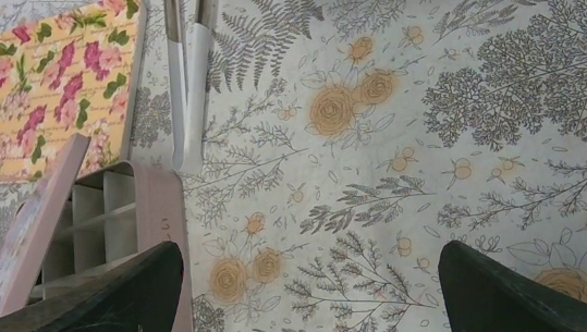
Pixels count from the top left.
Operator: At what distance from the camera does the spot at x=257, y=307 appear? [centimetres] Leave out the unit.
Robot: 38.9
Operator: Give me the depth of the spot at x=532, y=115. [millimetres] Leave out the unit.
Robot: 315
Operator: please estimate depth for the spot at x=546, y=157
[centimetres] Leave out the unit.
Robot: 30.5
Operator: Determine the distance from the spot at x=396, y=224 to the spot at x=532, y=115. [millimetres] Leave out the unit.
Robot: 119
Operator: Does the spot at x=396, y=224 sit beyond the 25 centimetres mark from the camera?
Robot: Yes.
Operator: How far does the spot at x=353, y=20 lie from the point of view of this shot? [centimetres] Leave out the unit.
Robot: 40.6
